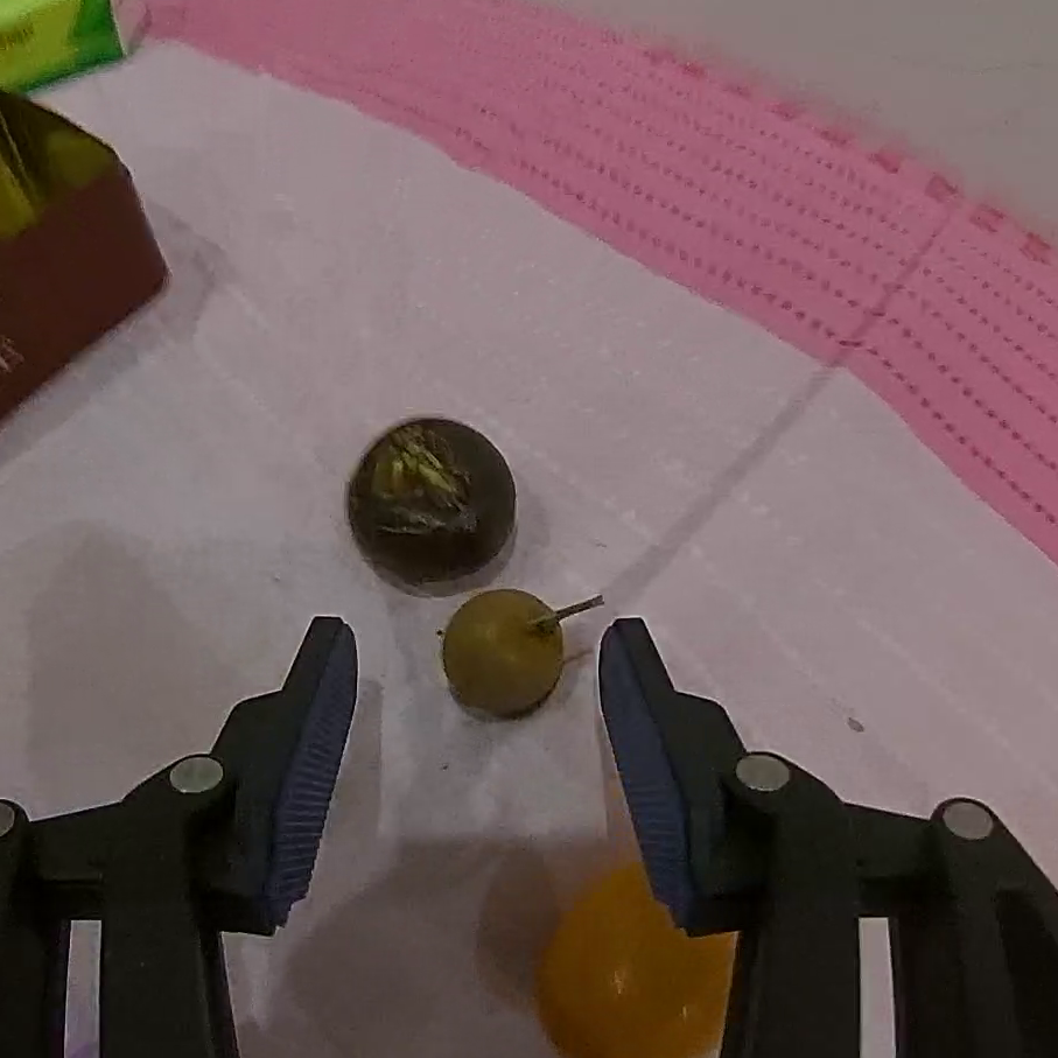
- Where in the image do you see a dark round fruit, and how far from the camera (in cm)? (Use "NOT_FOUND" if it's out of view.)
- (432, 516), 14.5 cm
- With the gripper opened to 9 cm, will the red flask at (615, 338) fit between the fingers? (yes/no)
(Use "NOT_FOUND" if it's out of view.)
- NOT_FOUND
